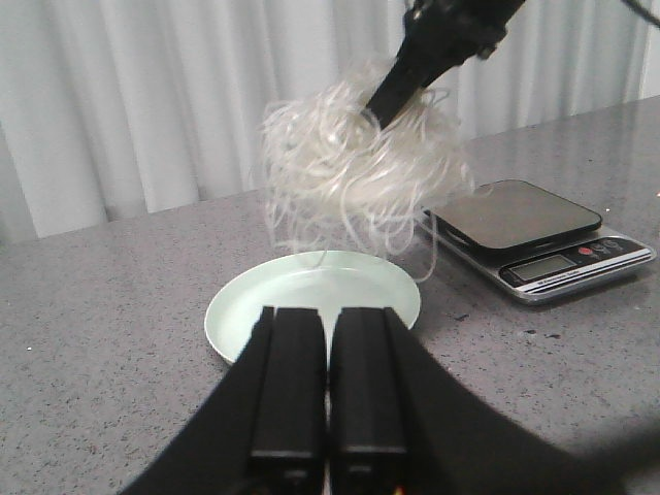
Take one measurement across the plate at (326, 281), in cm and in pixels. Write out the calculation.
Physical size ≈ 18.4 cm
Edges: (206, 316), (416, 287)
Size in the image = √((416 − 206)² + (316 − 287)²) = 212 px
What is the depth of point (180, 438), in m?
0.069
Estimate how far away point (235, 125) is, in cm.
74.5
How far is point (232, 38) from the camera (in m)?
0.691
